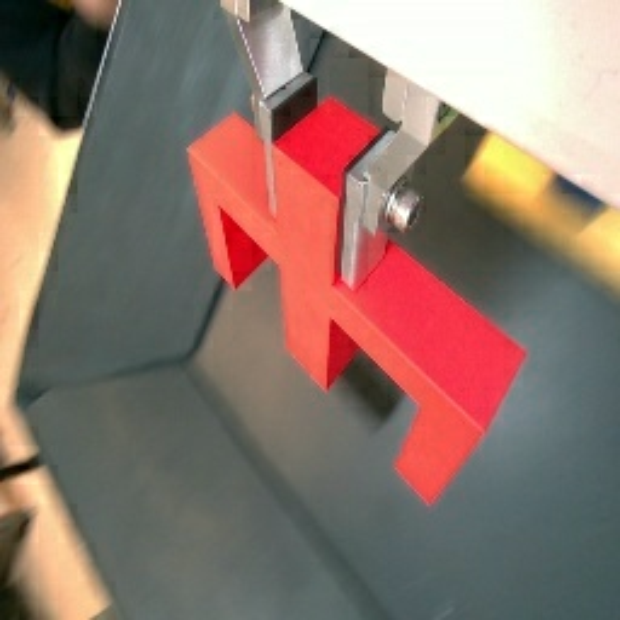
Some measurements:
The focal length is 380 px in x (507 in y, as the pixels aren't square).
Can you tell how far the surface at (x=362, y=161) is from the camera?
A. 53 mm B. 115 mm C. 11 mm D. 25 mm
B
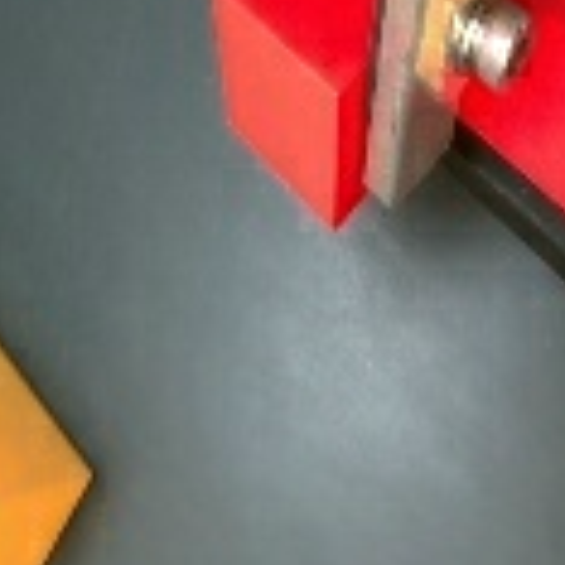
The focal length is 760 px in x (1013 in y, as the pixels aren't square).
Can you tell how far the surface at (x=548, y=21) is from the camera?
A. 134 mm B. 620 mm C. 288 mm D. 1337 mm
A
